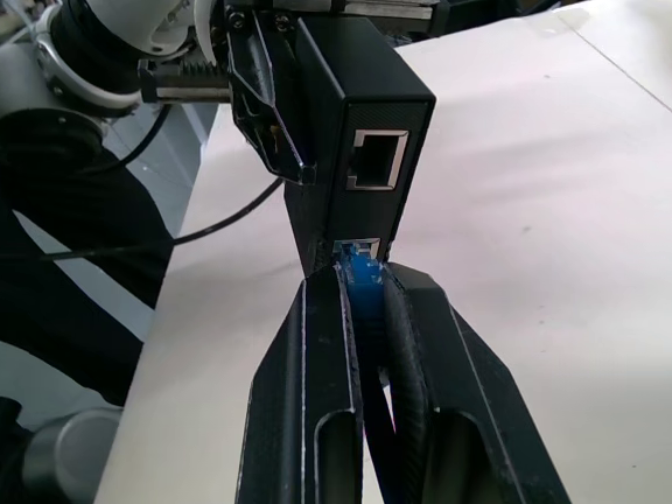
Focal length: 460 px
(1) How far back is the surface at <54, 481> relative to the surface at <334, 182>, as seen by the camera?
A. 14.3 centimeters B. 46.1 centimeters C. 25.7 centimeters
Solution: C. 25.7 centimeters
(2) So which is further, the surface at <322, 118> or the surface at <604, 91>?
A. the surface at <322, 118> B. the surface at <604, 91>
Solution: B. the surface at <604, 91>
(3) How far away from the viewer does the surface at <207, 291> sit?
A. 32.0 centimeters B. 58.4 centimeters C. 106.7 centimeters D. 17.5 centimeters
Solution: A. 32.0 centimeters
